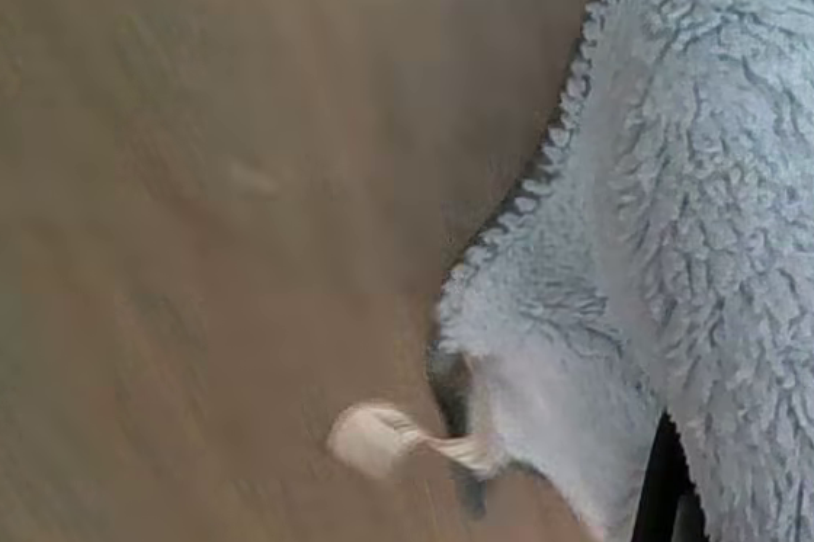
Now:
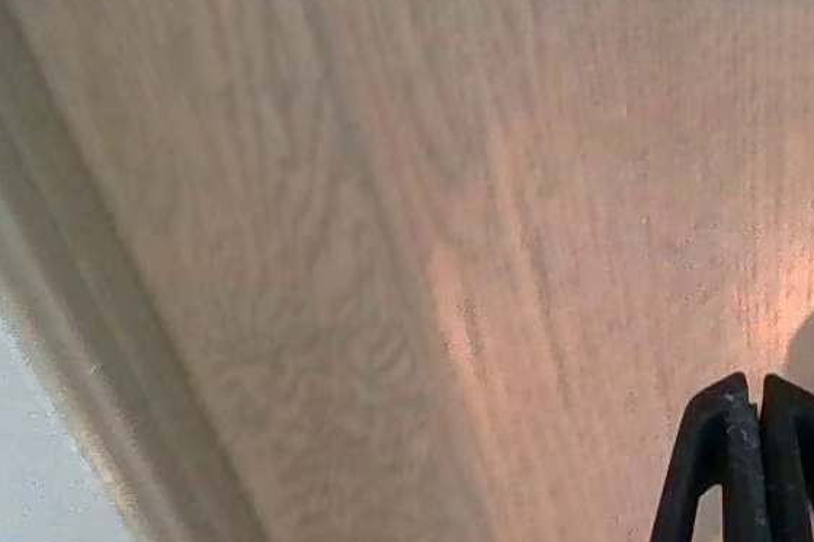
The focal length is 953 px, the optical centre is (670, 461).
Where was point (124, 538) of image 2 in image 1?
out of view
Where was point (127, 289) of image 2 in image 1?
out of view
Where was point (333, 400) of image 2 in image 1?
out of view
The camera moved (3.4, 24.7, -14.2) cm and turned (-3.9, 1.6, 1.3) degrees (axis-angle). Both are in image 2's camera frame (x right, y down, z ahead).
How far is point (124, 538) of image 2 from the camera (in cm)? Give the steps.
Match in image 1: out of view, so can't triangulate
Estimated depth ≈ 44.8 cm
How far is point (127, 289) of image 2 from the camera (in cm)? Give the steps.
Match in image 1: out of view, so can't triangulate
Estimated depth ≈ 43.8 cm
